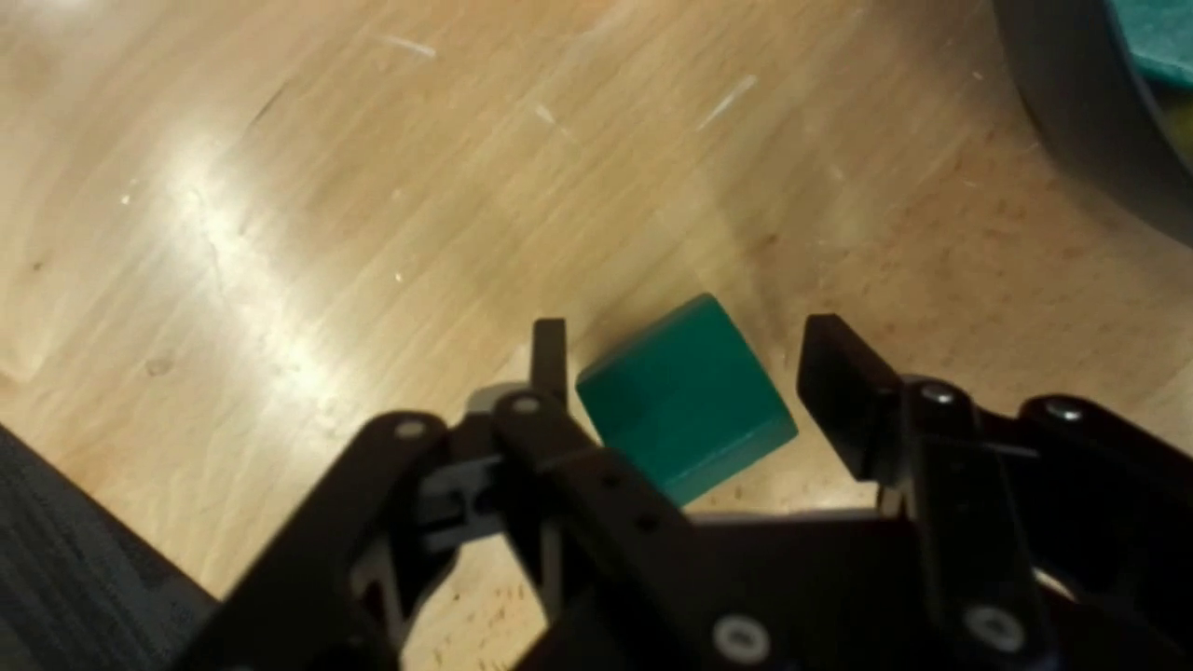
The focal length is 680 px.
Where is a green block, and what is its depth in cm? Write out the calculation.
Position in the image: (685, 406)
Endpoints: (637, 335), (729, 475)
Size in the image = √((729 - 637)² + (475 - 335)²) = 168 px
Actual size ≈ 4.1 cm
Distance = focal length · actual size / size in the image = 680 · 4.1 / 168 = 16.6 cm
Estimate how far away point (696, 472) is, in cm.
16.2
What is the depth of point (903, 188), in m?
0.185
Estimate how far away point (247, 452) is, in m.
0.204
